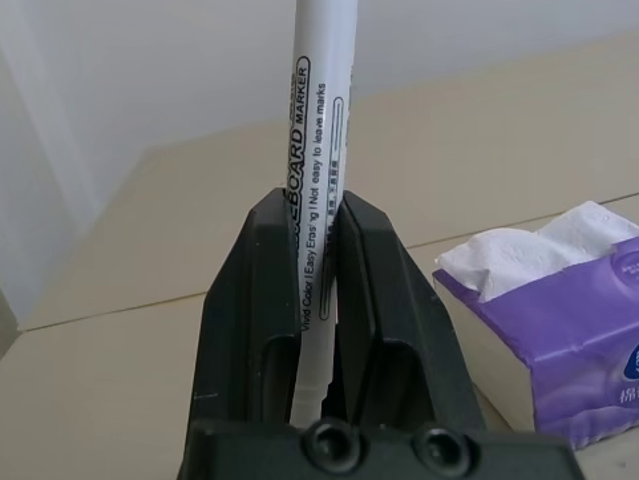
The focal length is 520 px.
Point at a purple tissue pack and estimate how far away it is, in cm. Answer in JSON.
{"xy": [597, 329], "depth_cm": 22.2}
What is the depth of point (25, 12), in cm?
89.5
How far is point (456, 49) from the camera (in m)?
0.899
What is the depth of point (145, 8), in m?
0.883
